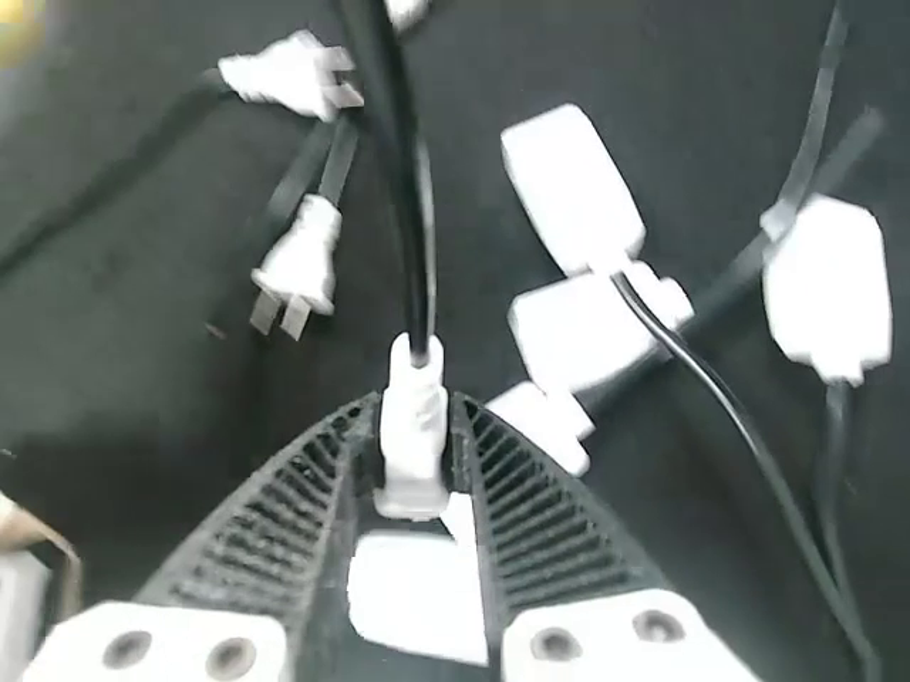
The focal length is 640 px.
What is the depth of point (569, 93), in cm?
25.4
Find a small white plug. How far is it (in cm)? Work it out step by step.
Position in the image: (415, 398)
Endpoints: (381, 425), (447, 429)
Apparent size = sqrt((447 - 381)**2 + (429 - 425)**2) = 66 px
True size ~ 1.3 cm
Depth = focal length * true size / apparent size = 640 * 1.3 / 66 = 12.6 cm
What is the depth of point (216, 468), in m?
0.228
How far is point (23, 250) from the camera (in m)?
0.254
